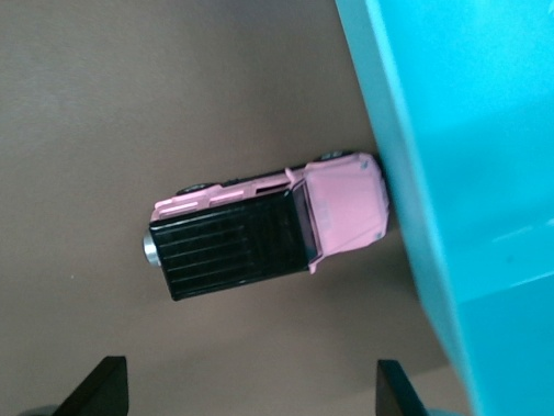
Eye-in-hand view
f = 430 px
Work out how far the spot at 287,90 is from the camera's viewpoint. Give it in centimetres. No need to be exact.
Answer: I'd say 23cm.
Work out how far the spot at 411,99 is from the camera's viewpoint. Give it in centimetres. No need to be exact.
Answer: I'd say 23cm.
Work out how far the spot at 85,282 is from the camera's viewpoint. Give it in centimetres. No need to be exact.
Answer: I'd say 25cm.
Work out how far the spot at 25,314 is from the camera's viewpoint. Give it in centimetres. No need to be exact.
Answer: I'd say 26cm.
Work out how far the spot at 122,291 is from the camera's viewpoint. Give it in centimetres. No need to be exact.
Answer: I'd say 26cm.
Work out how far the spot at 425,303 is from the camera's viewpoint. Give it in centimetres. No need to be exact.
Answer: I'd say 24cm.
